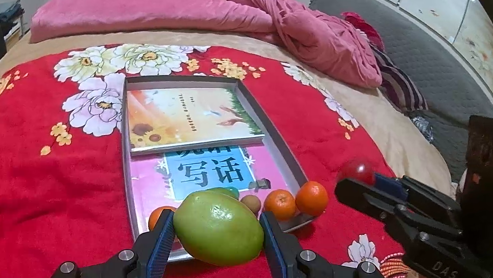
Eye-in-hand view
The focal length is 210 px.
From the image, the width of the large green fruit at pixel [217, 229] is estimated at 2 inches.
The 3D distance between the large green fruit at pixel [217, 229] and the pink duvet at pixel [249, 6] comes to 35 inches.
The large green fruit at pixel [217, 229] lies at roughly 4 inches from the camera.
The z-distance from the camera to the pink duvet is 26 inches.
